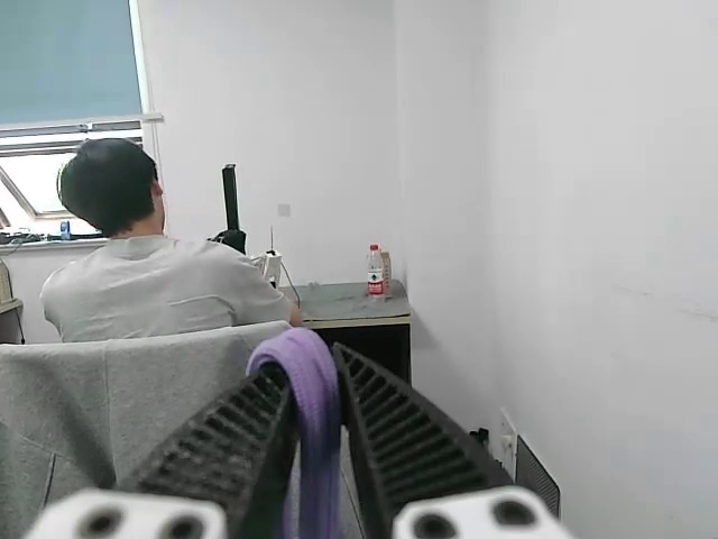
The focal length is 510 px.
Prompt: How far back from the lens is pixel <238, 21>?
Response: 82.1 in

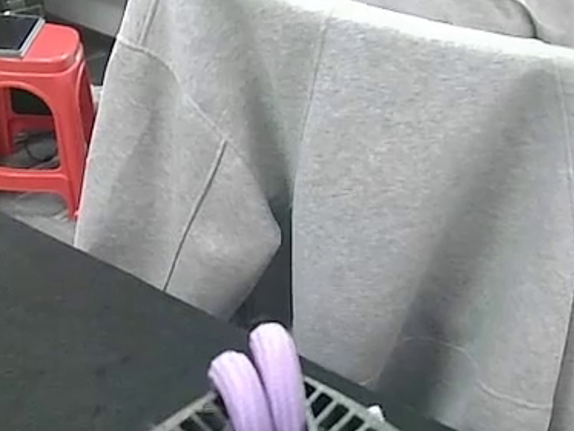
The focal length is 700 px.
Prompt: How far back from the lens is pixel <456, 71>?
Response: 22.5 in

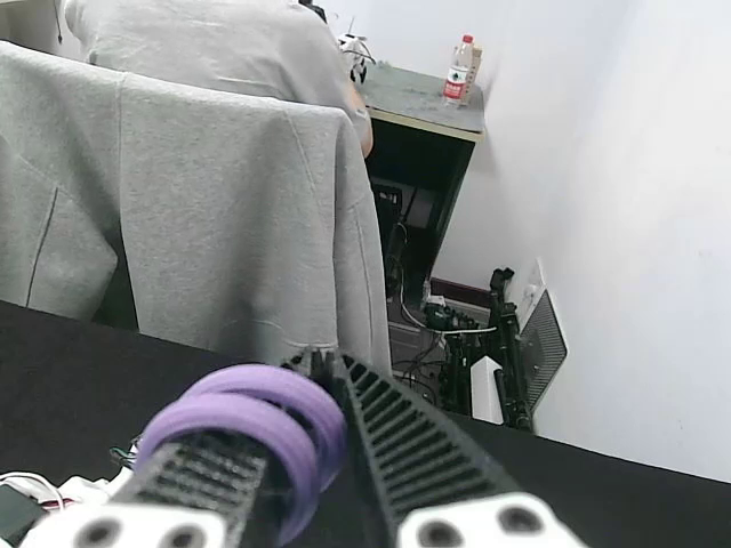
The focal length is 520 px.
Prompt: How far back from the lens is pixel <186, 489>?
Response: 3.4 in

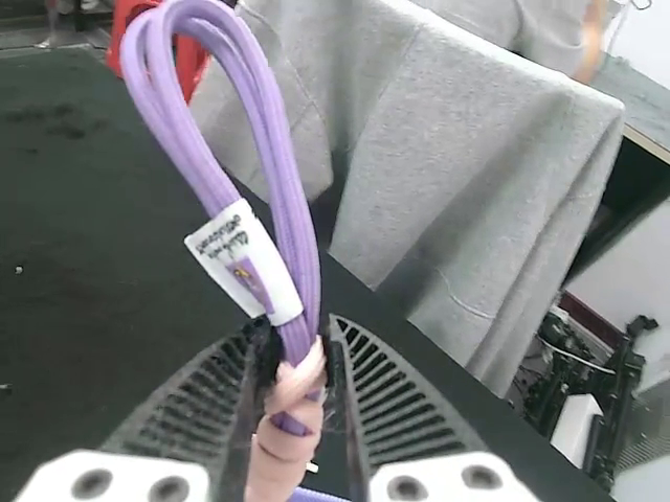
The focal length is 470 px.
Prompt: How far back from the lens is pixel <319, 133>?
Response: 23.9 in

